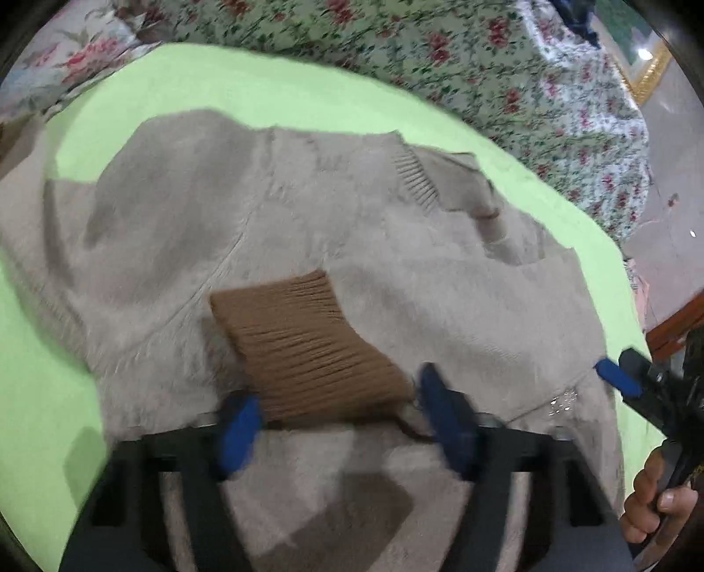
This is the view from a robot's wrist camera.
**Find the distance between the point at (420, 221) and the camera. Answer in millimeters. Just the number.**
208

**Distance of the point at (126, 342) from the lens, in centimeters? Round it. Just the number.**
10

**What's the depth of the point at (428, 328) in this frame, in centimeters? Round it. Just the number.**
16

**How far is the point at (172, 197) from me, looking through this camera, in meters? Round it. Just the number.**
0.12

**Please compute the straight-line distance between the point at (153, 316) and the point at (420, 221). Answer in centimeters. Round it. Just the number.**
20

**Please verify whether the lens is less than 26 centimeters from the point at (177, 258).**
Yes

